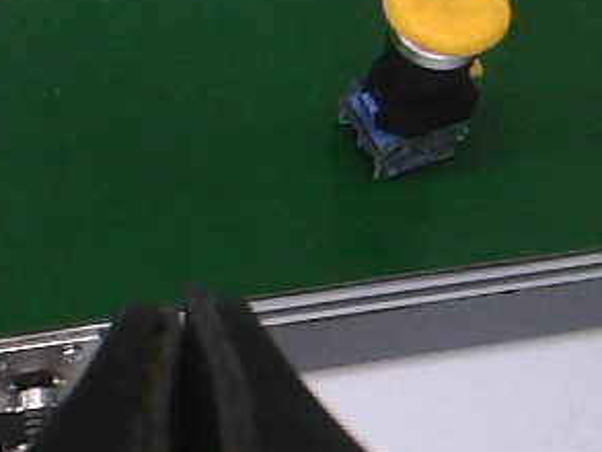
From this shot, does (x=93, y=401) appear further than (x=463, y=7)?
No

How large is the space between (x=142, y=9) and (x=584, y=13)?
0.18 meters

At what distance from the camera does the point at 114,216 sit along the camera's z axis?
340 mm

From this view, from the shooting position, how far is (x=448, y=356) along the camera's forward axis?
410mm

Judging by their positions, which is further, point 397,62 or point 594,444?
point 594,444

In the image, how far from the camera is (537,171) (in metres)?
0.37

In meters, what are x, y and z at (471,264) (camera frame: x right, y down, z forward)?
(0.056, 0.012, 0.351)

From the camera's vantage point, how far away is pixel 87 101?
36.2 cm

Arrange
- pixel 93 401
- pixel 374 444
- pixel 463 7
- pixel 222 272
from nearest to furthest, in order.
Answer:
1. pixel 93 401
2. pixel 463 7
3. pixel 222 272
4. pixel 374 444

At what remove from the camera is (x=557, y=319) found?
41.5 cm

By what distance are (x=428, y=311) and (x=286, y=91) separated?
9.6 centimetres

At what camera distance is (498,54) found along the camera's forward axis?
399 mm

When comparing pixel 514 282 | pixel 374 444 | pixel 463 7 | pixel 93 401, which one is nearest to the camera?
pixel 93 401

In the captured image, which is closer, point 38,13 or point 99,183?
point 99,183

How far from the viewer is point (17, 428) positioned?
32.2 cm

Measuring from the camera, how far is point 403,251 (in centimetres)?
34.9

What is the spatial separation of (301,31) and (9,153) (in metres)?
0.12

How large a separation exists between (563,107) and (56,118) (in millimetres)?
189

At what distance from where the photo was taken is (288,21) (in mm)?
393

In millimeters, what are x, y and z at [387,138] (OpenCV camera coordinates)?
(29, -30, 344)

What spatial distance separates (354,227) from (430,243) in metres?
0.03

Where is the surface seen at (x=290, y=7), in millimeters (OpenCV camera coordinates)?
(-4, -87, 397)

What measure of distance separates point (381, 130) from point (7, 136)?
132 millimetres
